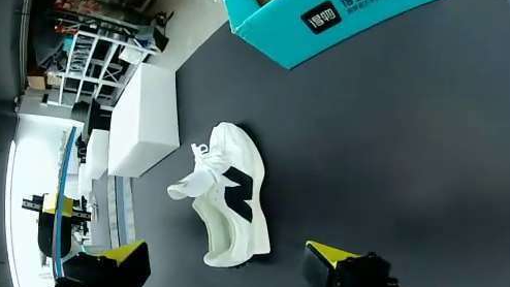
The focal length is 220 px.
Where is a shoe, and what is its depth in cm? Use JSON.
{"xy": [224, 183], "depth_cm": 38.5}
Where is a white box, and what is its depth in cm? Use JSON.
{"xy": [144, 119], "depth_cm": 59.2}
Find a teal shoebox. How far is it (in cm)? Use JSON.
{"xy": [279, 25], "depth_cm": 27.6}
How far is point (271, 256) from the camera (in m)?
0.390
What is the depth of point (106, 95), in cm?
426.6
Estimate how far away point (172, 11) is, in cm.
289.6
